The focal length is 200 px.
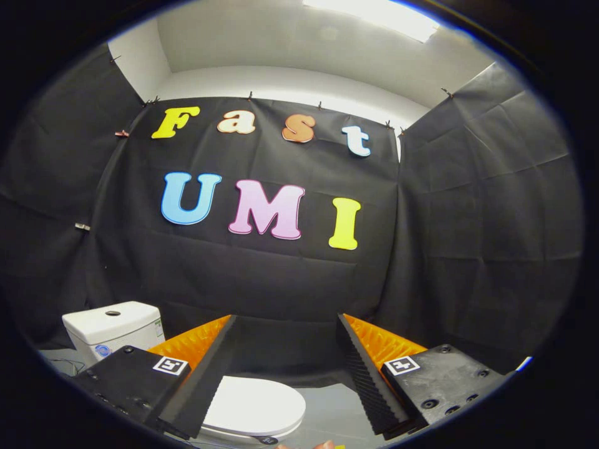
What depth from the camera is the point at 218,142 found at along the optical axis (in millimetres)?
1059

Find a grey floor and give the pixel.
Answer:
[333,411]

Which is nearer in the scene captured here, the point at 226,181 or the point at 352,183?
the point at 226,181

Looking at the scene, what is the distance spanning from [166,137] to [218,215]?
0.753m

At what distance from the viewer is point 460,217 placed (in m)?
0.686

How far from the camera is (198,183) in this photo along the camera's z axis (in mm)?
985

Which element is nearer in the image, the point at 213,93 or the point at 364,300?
the point at 364,300

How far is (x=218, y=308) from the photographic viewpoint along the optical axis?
0.863m

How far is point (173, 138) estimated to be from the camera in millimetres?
1016

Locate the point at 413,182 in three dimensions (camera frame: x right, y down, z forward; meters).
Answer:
(0.667, -0.287, 1.038)

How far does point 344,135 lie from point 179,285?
1.396 metres

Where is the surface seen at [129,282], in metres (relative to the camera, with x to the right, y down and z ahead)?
(-0.943, 0.361, 0.797)

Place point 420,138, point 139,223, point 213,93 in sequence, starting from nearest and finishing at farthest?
point 139,223
point 420,138
point 213,93

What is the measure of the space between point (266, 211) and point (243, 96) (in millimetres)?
1089

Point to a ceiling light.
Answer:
[379, 15]

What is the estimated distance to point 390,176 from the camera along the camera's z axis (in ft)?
3.886

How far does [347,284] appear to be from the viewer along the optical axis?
3.327ft

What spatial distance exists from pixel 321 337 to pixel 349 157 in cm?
120.0

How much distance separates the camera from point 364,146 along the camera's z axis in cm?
119.8
